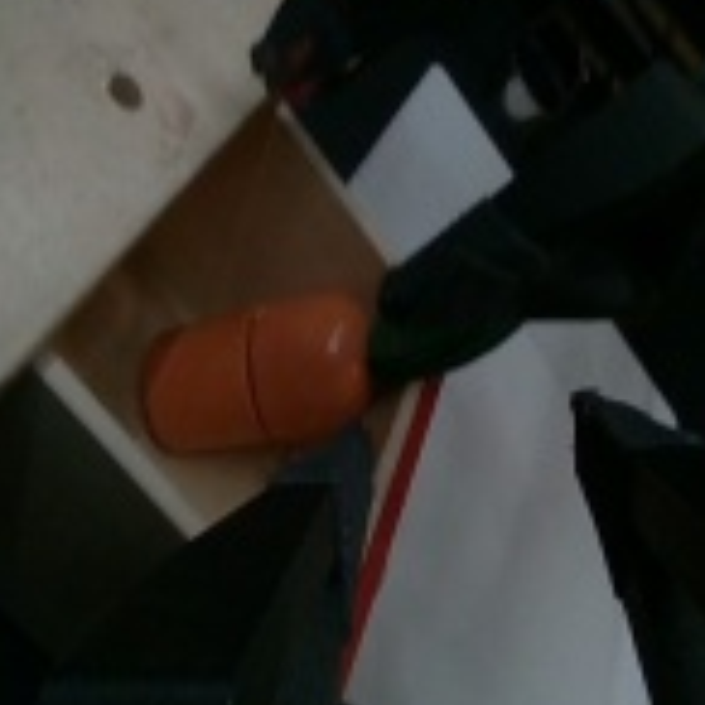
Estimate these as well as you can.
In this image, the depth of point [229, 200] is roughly 28.1 cm.
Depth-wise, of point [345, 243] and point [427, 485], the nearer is point [345, 243].
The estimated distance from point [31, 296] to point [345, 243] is 12.2 cm.
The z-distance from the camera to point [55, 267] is 17.4 cm.
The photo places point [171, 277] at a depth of 31.5 cm.
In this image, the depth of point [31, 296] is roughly 16.8 cm.
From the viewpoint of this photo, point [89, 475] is 19.6 cm away.
